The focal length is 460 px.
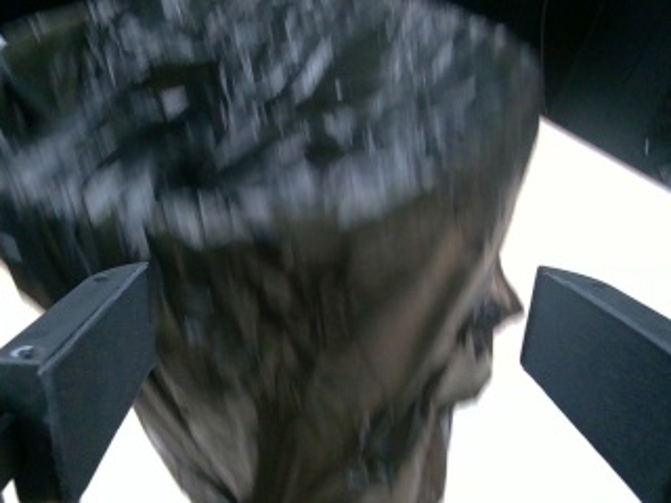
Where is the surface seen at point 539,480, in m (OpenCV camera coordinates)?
(0.111, 0.125, 0.259)

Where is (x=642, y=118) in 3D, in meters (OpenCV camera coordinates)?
(0.938, -0.410, 1.487)

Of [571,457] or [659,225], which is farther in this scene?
[659,225]

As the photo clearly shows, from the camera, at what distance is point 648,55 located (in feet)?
4.562

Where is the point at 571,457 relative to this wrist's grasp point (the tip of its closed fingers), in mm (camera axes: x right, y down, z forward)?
(134, 110, 157)

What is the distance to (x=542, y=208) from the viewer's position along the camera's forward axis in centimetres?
43.6

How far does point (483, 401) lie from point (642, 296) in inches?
6.63

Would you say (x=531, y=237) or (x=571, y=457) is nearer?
(x=571, y=457)

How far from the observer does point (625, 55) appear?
142.3cm

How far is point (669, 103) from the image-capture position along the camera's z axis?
1481 millimetres

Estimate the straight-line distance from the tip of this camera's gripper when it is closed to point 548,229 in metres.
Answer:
0.356

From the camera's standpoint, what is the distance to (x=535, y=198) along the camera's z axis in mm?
447

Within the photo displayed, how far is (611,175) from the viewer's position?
1.584ft

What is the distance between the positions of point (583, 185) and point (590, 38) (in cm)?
126.0

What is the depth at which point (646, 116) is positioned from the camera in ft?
4.855

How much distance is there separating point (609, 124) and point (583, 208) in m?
1.350

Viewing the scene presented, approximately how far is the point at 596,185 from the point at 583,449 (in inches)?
11.26

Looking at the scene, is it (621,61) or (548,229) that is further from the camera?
(621,61)

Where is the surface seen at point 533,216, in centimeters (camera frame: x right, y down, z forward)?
(17.6, -3.1, 42.6)

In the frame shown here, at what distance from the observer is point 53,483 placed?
59 millimetres

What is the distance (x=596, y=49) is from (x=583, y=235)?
4.396ft

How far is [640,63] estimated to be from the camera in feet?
4.635

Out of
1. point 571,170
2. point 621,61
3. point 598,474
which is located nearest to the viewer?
point 598,474

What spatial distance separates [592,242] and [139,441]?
38.3cm

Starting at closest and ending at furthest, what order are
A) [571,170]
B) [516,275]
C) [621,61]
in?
[516,275] < [571,170] < [621,61]

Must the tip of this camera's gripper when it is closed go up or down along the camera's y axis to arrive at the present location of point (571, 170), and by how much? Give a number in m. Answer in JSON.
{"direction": "up", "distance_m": 0.088}
